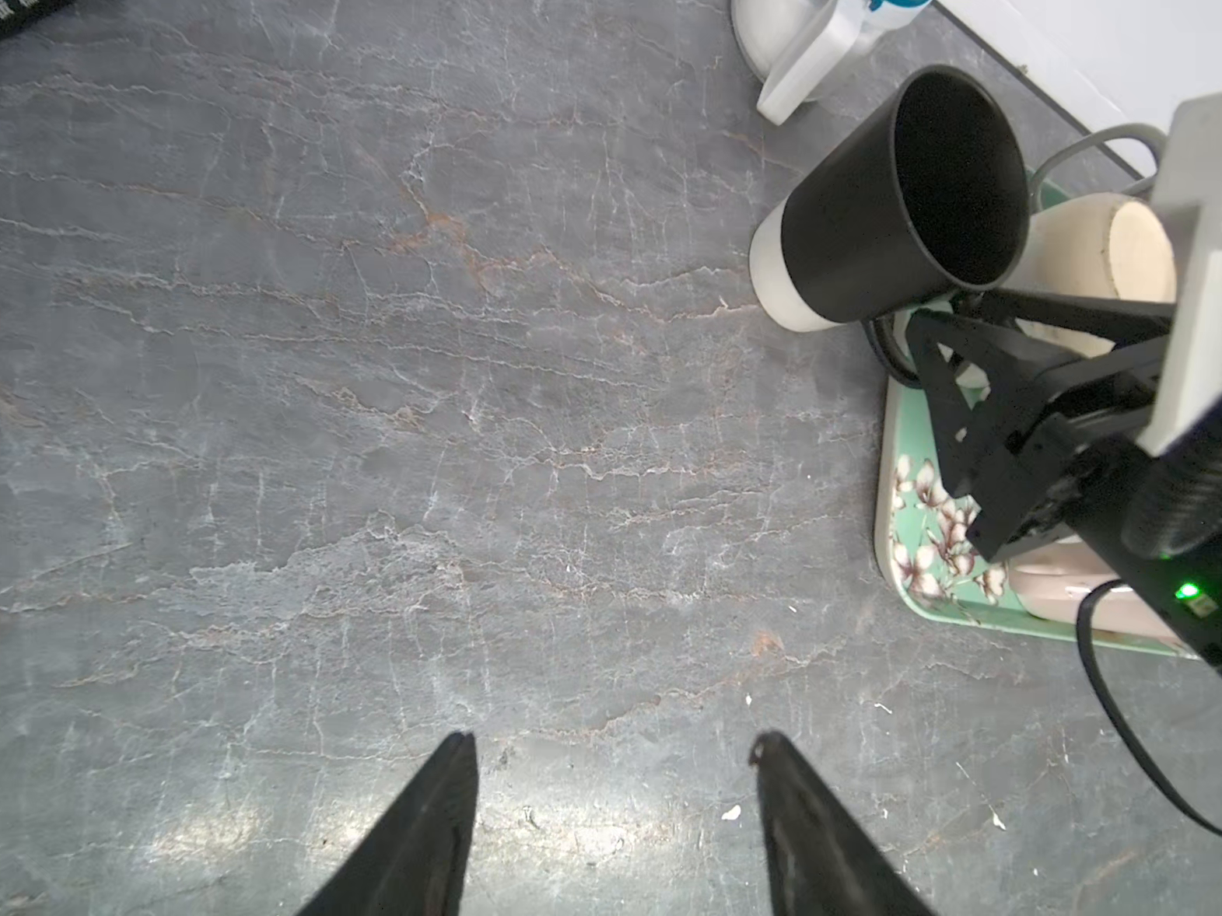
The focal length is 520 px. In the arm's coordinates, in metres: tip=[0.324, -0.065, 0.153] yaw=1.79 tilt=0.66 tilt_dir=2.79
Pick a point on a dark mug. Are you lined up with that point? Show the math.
Dark mug: at (900, 224)
Going straight down, the gripper lands at: (480, 606)
Error right in the picture ≈ 0.142 m
Error up in the picture ≈ 0.145 m
Picture right, in the arm's axes = (cos(yaw), sin(yaw)) = (cos(1.79), sin(1.79)) = (-0.217, 0.976)
Picture up, in the arm's axes = (-sin(yaw), cos(yaw)) = (-0.976, -0.217)
Move = error right * picture right + error up * picture up = 0.142 * (-0.217, 0.976) + 0.145 * (-0.976, -0.217) = (-0.172, 0.107) m
Target = tip + move = (0.324, -0.065) + (-0.172, 0.107) = (0.152, 0.042) m
Length of the move = sqrt((-0.172)^2 + 0.107^2) = 0.203 m
Lined up (within 0.02 m)? 0.203 >= 0.02, so no
